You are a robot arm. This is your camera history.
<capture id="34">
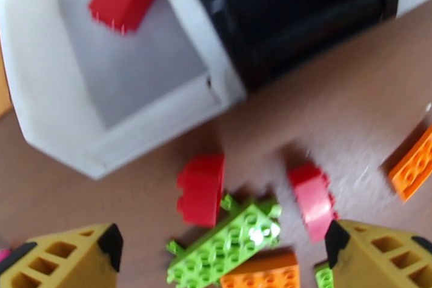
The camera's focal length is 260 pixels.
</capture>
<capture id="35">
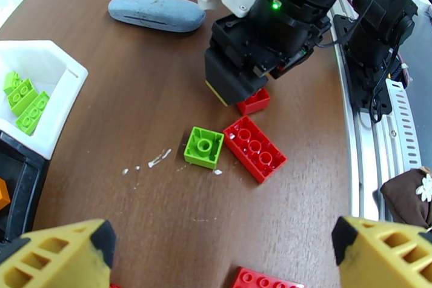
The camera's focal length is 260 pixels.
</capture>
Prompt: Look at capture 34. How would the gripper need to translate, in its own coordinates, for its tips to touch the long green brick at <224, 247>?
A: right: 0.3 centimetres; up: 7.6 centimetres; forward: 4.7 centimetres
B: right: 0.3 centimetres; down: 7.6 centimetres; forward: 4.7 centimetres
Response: B

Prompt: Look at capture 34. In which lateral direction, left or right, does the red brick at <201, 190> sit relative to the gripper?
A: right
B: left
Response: B

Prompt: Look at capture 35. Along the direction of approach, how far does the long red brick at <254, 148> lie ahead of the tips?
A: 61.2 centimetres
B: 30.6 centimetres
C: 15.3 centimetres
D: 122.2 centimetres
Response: C

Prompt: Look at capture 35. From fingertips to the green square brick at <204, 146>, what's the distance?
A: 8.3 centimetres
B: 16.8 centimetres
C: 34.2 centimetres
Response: B

